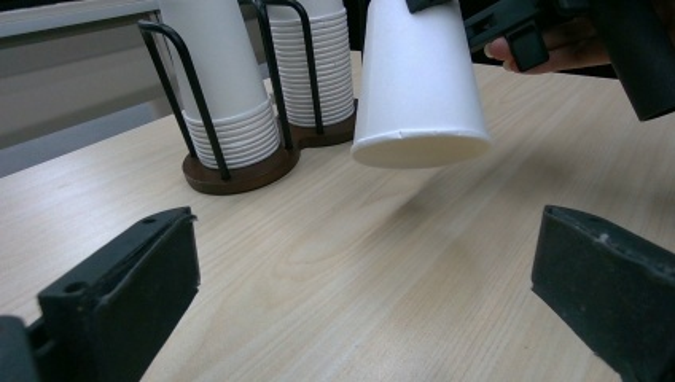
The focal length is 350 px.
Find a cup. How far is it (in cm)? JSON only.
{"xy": [421, 124], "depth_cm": 16.4}
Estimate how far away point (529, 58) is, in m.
0.216
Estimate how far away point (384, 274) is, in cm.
19.8
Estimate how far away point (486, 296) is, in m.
0.179
